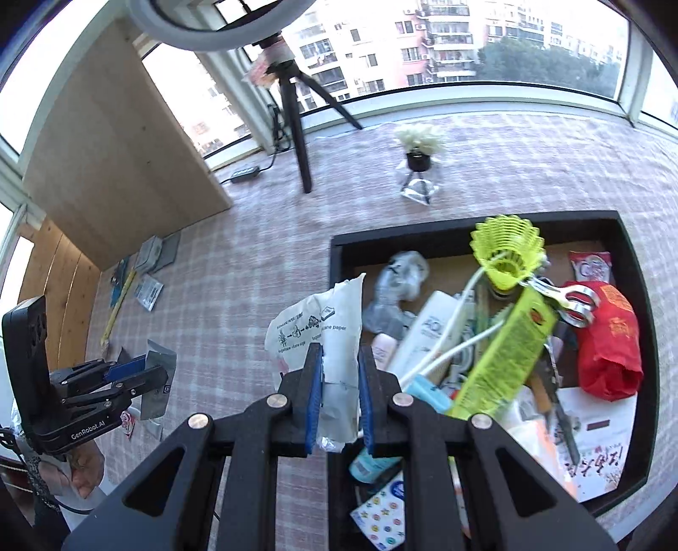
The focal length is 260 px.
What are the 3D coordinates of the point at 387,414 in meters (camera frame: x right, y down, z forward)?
(0.015, 0.040, 0.071)

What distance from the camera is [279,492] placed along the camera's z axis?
0.203 metres

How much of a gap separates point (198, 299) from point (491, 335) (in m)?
0.355

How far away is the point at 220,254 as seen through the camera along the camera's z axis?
1.142ft

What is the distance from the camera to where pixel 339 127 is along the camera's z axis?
38.2 cm

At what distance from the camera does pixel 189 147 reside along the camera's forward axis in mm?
287

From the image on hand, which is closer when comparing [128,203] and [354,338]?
[354,338]

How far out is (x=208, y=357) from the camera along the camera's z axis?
290 mm

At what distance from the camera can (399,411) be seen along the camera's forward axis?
0.069 m

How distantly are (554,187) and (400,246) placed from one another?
0.238 metres

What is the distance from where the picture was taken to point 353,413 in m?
0.105

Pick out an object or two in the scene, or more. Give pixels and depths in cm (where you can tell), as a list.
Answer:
- yellow-green shuttlecock (507, 250): 18.8 cm
- black tray (339, 250): 23.8 cm
- red packet (609, 352)
- yellow-green box (508, 352): 15.1 cm
- crumpled clear wrapper (398, 288)
- white tissue pack (334, 335): 11.1 cm

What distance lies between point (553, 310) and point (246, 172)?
1.467ft

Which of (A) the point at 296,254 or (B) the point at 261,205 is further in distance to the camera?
(B) the point at 261,205

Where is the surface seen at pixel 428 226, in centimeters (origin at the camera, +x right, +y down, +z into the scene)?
(7.8, -5.0, 21.7)

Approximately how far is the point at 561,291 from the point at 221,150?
57.5 centimetres

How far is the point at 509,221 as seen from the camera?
174 millimetres

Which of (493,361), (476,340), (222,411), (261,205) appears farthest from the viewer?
(261,205)
